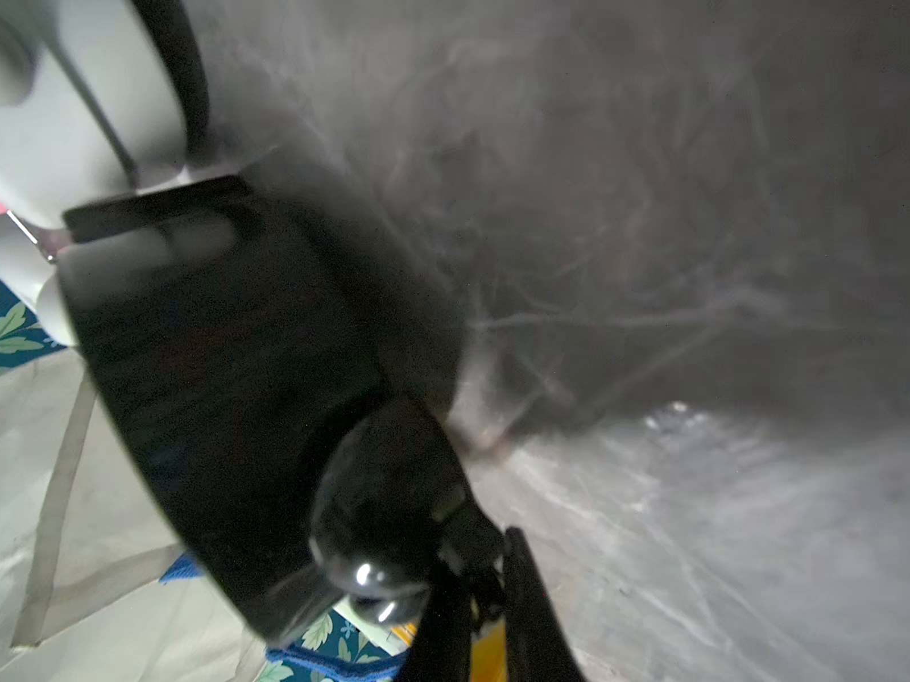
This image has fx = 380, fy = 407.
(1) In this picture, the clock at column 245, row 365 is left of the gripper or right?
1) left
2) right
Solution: 1)
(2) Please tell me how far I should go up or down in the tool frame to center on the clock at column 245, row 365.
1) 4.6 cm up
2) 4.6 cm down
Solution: 1)
